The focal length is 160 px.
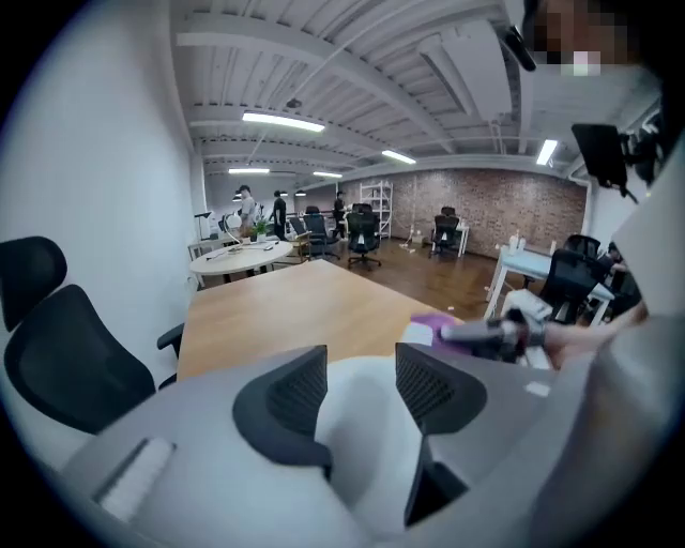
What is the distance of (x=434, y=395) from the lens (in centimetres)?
6.3

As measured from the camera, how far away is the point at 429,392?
66mm

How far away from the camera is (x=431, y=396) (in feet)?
0.21

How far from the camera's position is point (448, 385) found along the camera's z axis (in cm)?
5.5

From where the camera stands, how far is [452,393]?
0.173 feet
